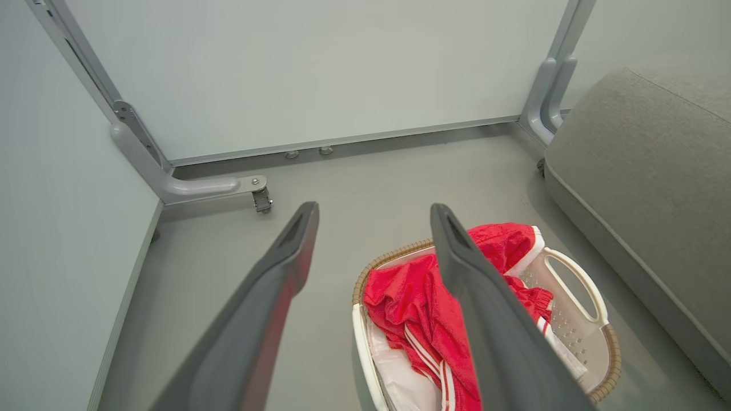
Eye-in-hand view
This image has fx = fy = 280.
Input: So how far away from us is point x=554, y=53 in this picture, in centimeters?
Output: 67 centimeters
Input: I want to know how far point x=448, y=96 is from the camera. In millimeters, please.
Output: 686 millimeters
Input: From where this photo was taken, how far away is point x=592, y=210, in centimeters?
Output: 49 centimeters
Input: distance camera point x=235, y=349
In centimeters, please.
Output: 6 centimeters
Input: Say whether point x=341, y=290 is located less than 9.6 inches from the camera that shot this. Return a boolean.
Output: false
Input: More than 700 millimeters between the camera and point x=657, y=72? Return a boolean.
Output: false
